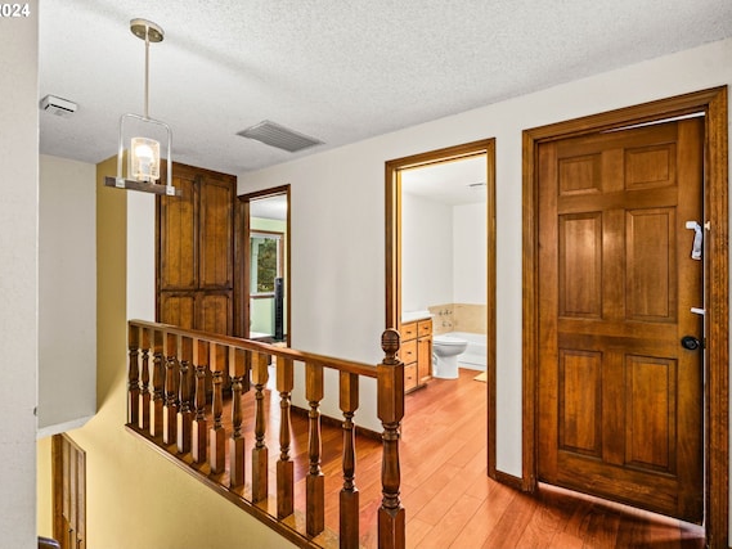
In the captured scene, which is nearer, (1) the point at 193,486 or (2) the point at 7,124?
(2) the point at 7,124

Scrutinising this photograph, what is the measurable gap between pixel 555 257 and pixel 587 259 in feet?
0.57

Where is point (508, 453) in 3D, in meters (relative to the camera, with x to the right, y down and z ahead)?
(0.90, 1.12, 2.39)

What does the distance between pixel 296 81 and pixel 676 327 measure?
246cm

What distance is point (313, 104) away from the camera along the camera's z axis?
258 centimetres

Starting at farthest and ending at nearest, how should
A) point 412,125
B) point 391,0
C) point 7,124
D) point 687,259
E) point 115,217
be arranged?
1. point 115,217
2. point 412,125
3. point 687,259
4. point 391,0
5. point 7,124

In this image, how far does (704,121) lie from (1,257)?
2744mm

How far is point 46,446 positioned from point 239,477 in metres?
3.99

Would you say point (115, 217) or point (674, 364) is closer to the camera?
point (674, 364)

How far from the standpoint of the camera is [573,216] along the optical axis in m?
2.24

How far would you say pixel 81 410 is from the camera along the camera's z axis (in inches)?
152

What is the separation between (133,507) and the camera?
10.8 feet

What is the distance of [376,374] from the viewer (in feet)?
5.38

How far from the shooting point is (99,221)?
3926 millimetres

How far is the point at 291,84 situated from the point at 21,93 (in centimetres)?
163

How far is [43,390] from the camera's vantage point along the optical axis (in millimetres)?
3722

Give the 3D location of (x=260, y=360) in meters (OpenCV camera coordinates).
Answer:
(-0.56, 0.46, 2.10)

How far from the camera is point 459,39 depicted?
5.98 ft

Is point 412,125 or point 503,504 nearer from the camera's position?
point 503,504

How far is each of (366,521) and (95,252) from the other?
3.62m

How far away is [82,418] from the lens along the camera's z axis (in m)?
3.87

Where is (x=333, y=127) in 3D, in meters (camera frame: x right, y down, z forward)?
(-0.24, -1.13, 2.99)

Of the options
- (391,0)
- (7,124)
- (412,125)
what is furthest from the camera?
(412,125)
